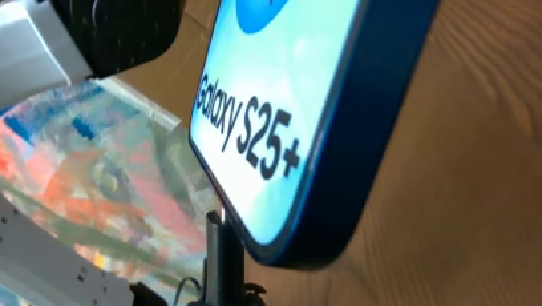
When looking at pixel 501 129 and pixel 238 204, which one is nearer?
pixel 238 204

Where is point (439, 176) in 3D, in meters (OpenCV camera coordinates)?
(0.159, 0.023, 0.438)

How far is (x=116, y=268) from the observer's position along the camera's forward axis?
3.981 feet

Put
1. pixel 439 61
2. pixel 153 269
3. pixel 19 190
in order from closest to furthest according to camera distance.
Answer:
pixel 439 61 → pixel 19 190 → pixel 153 269

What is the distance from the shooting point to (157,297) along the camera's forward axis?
47.2 centimetres

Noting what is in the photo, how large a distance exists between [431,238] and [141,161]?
2.530 ft

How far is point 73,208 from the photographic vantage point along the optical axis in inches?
42.45

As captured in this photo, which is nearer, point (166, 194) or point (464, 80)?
point (464, 80)

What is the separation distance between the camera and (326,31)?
54 mm

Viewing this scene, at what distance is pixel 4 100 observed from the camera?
25.8cm

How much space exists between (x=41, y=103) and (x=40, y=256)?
637 mm

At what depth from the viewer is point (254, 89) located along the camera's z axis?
2.80 inches

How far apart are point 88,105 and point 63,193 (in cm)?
27.3

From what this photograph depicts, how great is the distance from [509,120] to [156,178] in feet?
2.676

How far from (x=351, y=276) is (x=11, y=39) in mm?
369

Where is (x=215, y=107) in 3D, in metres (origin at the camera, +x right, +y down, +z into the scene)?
(-0.012, -0.010, 0.091)

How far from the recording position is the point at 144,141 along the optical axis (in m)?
0.991

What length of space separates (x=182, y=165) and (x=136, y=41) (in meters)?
0.823

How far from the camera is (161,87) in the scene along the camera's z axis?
91.6 centimetres

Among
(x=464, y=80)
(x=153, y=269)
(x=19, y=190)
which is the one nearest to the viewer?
(x=464, y=80)

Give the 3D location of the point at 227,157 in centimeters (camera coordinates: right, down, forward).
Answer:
(-0.8, 0.1, 7.6)

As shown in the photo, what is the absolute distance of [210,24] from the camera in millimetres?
853

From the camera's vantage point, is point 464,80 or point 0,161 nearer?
point 464,80
